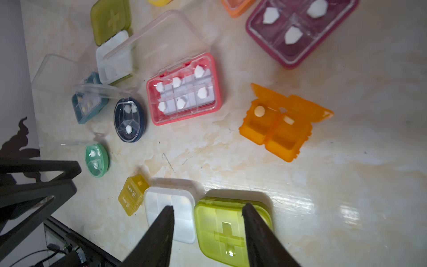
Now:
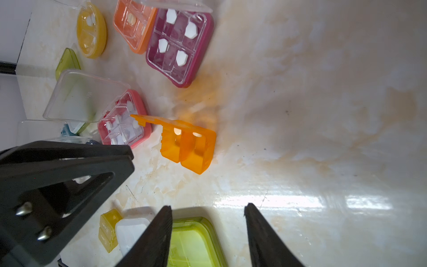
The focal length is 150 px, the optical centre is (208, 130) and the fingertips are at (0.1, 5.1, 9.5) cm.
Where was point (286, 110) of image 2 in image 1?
[406, 121]
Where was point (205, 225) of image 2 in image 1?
[267, 210]
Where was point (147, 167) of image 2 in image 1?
[199, 140]
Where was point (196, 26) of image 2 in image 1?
[328, 5]
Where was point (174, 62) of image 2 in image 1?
[282, 38]
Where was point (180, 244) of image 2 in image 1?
[236, 223]
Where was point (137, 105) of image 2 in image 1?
[215, 73]
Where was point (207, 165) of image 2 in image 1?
[296, 154]
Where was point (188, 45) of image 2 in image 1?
[309, 23]
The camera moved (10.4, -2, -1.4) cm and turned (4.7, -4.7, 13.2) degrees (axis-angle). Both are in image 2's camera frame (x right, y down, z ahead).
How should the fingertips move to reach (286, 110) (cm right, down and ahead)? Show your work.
Same point in image 1: (406, 121)
Lens distortion: small
Without the rotation = (406, 121) rotated by (-4.7, 4.7, -13.2) degrees = (433, 82)
Shift in x = 433 − 286 = 147 px
Pixels from centre = 433 − 208 = 225 px
Depth = (focal length × move right − pixels from centre × move ahead) / shift = (150 × 10.4 − 225 × (-1.4)) / 147 = (1560 − (-315)) / 147 = 1875 / 147 = 12.8 cm
Right of the camera ≈ 6.6 cm
Down from the camera ≈ -1.5 cm
Offset = (right, down, depth) − fingertips = (6.6, -1.5, 12.8) − (0.1, 5.1, 9.5) = (6.5, -6.6, 3.3) cm
Between the fingers? no
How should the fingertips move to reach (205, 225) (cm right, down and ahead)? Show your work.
Same point in image 1: (267, 210)
Lens distortion: small
Without the rotation = (267, 210) rotated by (-4.7, 4.7, -13.2) degrees = (305, 212)
Shift in x = 305 − 205 = 100 px
Pixels from centre = 305 − 208 = 97 px
Depth = (focal length × move right − pixels from centre × move ahead) / shift = (150 × 10.4 − 97 × (-1.4)) / 100 = (1560 − (-135.8)) / 100 = 1695.8 / 100 = 17.0 cm
Right of the camera ≈ -0.4 cm
Down from the camera ≈ 10.2 cm
Offset = (right, down, depth) − fingertips = (-0.4, 10.2, 17.0) − (0.1, 5.1, 9.5) = (-0.5, 5.1, 7.5) cm
Between the fingers? no
